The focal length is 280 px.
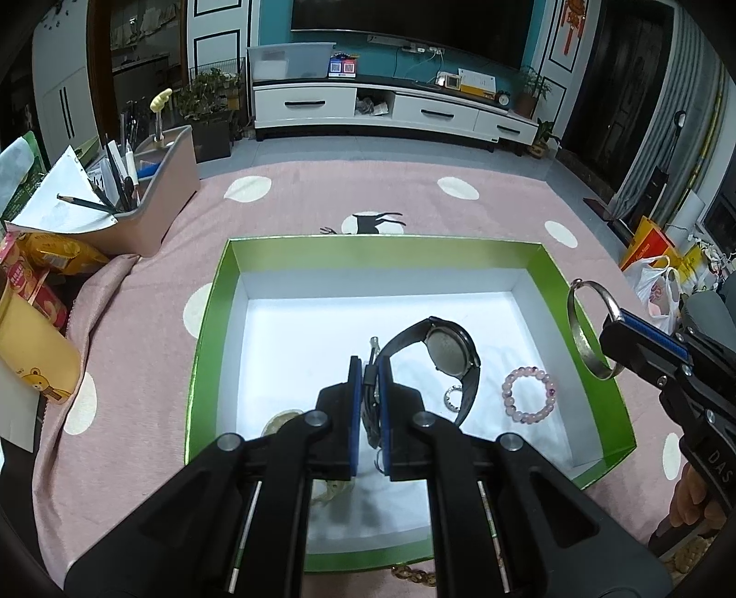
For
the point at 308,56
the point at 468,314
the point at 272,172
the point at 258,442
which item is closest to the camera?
the point at 258,442

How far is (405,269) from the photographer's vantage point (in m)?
0.234

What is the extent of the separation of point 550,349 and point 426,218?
0.725ft

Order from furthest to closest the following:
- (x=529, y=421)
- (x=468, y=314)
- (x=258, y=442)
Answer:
(x=468, y=314) → (x=529, y=421) → (x=258, y=442)

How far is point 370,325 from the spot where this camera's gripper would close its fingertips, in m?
0.108

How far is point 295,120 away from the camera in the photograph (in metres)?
1.415

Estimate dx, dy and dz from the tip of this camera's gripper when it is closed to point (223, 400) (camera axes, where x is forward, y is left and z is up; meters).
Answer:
(0.025, 0.093, -0.036)

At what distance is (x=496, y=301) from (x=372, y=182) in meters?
0.242

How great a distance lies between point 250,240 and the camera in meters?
0.188

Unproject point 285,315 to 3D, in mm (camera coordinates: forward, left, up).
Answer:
(235, 70, -20)

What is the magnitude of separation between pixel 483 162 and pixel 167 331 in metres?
1.930

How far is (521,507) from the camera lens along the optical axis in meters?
0.042

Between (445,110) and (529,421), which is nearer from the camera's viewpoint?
(529,421)

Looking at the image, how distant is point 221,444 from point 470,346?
117 millimetres

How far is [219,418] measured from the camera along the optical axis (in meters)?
0.144

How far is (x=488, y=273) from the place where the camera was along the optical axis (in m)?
0.253

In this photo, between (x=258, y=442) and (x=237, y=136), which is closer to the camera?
(x=258, y=442)

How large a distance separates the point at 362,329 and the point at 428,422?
0.161 meters

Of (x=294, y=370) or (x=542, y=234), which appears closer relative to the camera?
(x=294, y=370)

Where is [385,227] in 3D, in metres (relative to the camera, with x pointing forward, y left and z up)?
(0.332, -0.020, 0.077)

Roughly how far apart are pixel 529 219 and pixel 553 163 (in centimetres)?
245.4

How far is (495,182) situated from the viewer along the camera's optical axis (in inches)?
18.08

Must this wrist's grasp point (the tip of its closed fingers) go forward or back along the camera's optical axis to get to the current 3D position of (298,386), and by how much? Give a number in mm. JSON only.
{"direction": "forward", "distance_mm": 67}

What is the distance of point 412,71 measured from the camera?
1512 millimetres

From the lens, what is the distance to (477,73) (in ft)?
4.953

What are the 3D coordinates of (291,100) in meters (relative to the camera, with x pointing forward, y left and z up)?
(1.303, 0.434, 1.090)

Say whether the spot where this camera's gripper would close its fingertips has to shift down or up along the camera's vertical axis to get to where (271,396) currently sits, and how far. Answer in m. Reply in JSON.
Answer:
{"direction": "down", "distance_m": 0.042}
